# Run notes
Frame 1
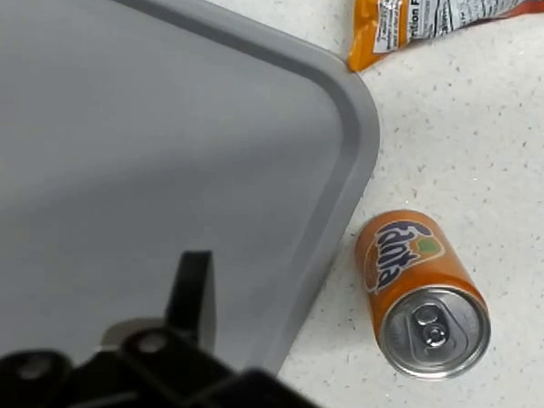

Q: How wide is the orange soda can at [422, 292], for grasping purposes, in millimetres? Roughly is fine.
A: approx. 51 millimeters
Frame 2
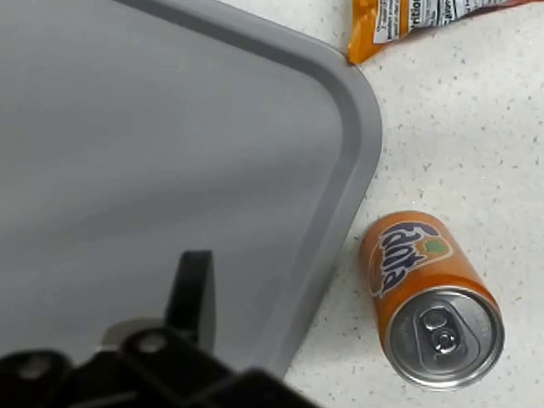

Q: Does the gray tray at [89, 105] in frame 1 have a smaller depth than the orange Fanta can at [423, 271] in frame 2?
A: no
